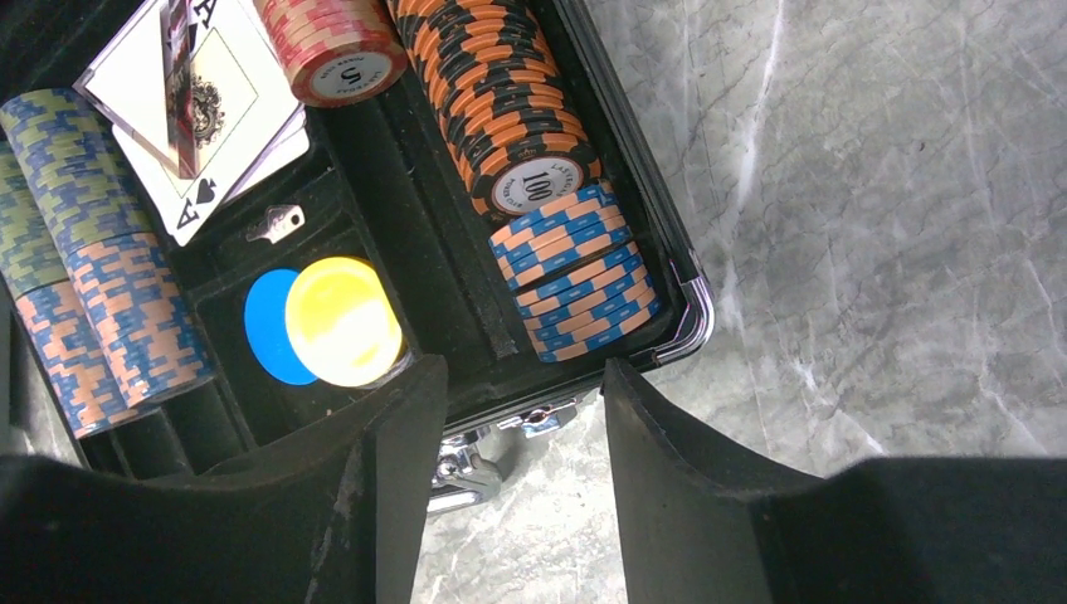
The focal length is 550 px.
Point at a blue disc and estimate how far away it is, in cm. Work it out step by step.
Position in the image: (264, 305)
Opposite edges: (266, 273), (286, 382)
Size in pixels = √((286 - 266)² + (382 - 273)²) = 111 px
True size ≈ 4.7 cm
Distance = focal length × true size / size in pixels = 550 × 4.7 / 111 = 23.3 cm
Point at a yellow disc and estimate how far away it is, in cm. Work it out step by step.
Position in the image: (346, 339)
Opposite edges: (314, 263), (366, 383)
Size in pixels = √((366 - 314)² + (383 - 263)²) = 131 px
True size ≈ 4.9 cm
Distance = focal length × true size / size in pixels = 550 × 4.9 / 131 = 20.6 cm
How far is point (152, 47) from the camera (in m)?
0.204
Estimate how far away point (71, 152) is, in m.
0.220
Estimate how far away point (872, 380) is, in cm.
16.5
